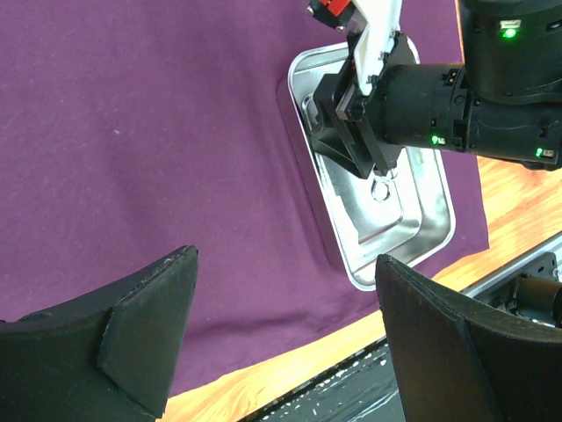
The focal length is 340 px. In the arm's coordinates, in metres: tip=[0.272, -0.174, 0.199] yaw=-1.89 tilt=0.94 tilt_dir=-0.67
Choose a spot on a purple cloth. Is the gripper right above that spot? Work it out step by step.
Purple cloth: at (145, 144)
Going straight down, the gripper lands at: (203, 230)
Offset right in the picture ≈ -0.052 m
Offset up in the picture ≈ 0.073 m
Picture right, in the arm's axes = (cos(yaw), sin(yaw)) = (cos(-1.89), sin(-1.89)) = (-0.314, -0.949)
Picture up, in the arm's axes = (-sin(yaw), cos(yaw)) = (0.949, -0.314)
Move = offset right · picture right + offset up · picture up = -0.052 · (-0.314, -0.949) + 0.073 · (0.949, -0.314) = (0.086, 0.026) m
Target = tip + move = (0.272, -0.174) + (0.086, 0.026) = (0.358, -0.148) m
Distance to move = √(0.086² + 0.026²) = 0.090 m
Lined up (within 0.02 m)? 0.090 ≥ 0.02, so no
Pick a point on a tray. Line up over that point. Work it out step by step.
Tray: at (399, 214)
Going straight down, the gripper lands at: (203, 230)
Offset right in the picture ≈ 0.236 m
Offset up in the picture ≈ 0.016 m
Picture right, in the arm's axes = (cos(yaw), sin(yaw)) = (cos(-1.89), sin(-1.89)) = (-0.314, -0.949)
Picture up, in the arm's axes = (-sin(yaw), cos(yaw)) = (0.949, -0.314)
Move = offset right · picture right + offset up · picture up = 0.236 · (-0.314, -0.949) + 0.016 · (0.949, -0.314) = (-0.059, -0.229) m
Target = tip + move = (0.272, -0.174) + (-0.059, -0.229) = (0.213, -0.403) m
Distance to move = √((-0.059)² + (-0.229)²) = 0.236 m
Lined up to begin with (within 0.02 m)? 0.236 ≥ 0.02, so no
